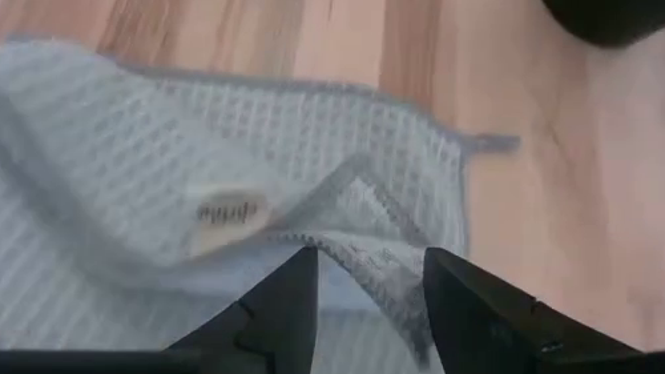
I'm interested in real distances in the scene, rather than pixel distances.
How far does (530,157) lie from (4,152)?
0.232 m

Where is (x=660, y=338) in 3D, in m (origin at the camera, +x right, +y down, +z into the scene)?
(0.159, 0.074, 0.208)

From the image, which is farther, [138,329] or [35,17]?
[35,17]

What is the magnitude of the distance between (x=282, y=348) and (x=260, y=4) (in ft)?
0.644

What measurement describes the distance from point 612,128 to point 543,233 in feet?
0.291

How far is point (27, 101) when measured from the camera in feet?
0.478

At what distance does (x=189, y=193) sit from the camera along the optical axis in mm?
163

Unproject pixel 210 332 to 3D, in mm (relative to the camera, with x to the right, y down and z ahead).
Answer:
(-18, 21, 63)

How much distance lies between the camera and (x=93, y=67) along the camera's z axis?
0.160 m

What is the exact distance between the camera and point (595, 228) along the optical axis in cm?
22.2

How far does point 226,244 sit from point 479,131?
0.144m

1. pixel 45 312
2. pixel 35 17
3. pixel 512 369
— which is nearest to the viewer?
pixel 512 369

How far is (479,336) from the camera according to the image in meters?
0.075

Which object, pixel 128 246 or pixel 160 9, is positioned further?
pixel 160 9

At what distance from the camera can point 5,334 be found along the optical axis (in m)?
0.137

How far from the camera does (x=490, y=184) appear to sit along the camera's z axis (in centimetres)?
21.5

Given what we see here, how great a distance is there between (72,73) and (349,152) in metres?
0.114

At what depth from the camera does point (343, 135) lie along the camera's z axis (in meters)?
0.202

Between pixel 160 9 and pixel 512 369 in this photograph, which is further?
pixel 160 9

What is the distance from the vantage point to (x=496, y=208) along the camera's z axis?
212 mm

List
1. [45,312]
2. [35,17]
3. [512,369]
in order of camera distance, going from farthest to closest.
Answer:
[35,17], [45,312], [512,369]

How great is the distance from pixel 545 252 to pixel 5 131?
0.756 ft

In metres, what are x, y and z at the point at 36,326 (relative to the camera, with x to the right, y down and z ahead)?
(-0.097, 0.046, 0.140)
